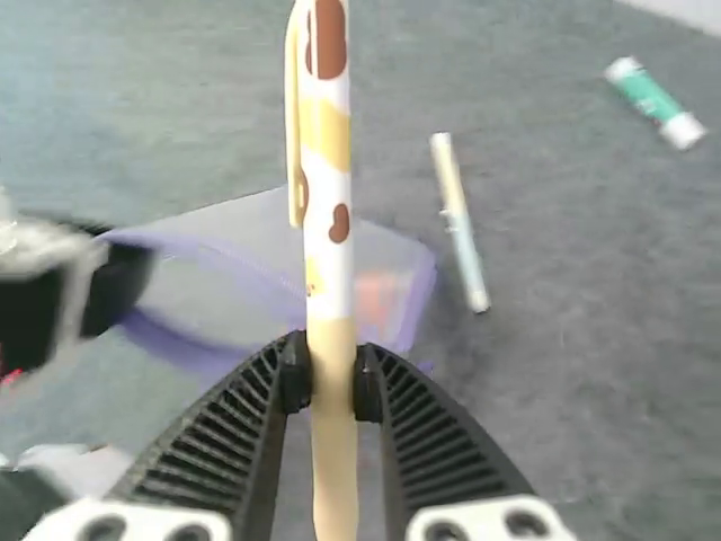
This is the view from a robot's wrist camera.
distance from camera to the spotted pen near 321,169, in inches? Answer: 4.8 in
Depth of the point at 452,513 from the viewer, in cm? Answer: 7.6 cm
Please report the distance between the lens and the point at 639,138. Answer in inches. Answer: 15.4 in
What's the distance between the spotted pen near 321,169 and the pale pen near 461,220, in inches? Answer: 11.4 in
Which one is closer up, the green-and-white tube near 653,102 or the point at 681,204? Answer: The point at 681,204
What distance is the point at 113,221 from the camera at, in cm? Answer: 44.5 cm
